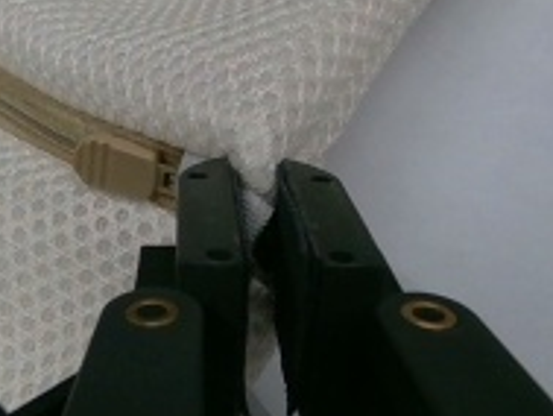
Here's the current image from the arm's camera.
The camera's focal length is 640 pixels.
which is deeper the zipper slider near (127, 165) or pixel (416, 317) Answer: The zipper slider near (127, 165)
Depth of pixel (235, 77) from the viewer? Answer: 11.2 cm
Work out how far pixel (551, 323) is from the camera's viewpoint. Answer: 16.3 cm
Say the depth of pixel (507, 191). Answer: 17.7 cm
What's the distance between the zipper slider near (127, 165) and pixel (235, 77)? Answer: 2.5 cm
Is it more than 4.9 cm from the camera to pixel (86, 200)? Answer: Yes
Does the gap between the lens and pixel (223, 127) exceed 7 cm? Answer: Yes
